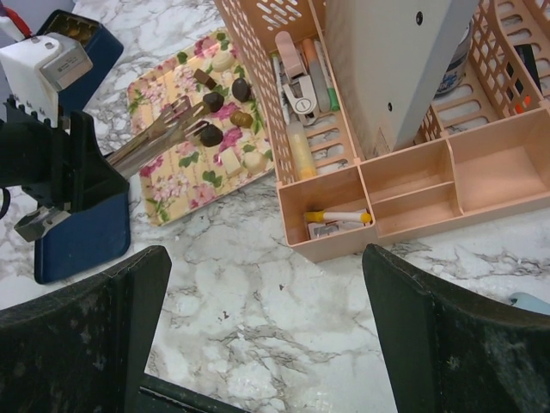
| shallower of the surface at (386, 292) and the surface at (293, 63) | the surface at (386, 292) |
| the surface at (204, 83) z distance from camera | 523 millimeters |
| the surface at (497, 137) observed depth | 309 millimeters |
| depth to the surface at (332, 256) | 378 millimeters |
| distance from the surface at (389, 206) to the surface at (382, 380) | 174 millimeters |
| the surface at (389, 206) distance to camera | 341 millimeters |
